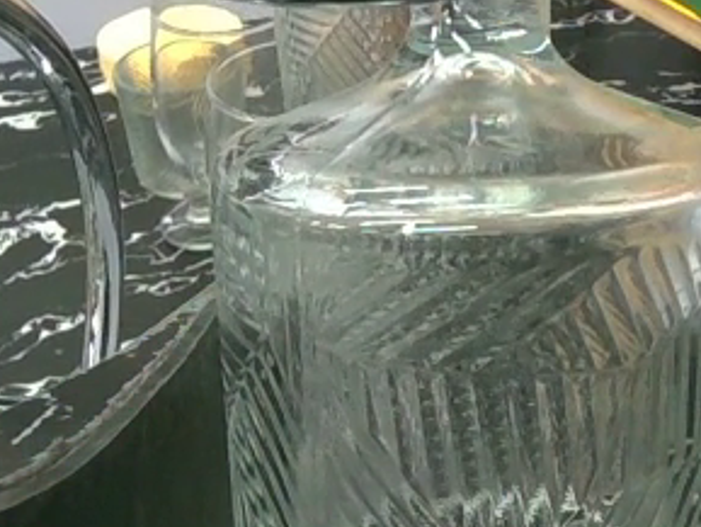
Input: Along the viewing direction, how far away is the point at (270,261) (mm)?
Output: Around 116 mm.
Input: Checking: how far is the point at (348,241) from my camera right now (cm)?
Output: Around 10.9 cm.
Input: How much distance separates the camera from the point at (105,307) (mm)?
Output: Around 272 mm.
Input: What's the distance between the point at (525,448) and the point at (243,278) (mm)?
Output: Around 40 mm.
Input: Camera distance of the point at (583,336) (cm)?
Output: Around 10.9 cm.
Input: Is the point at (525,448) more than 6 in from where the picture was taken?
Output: Nope.
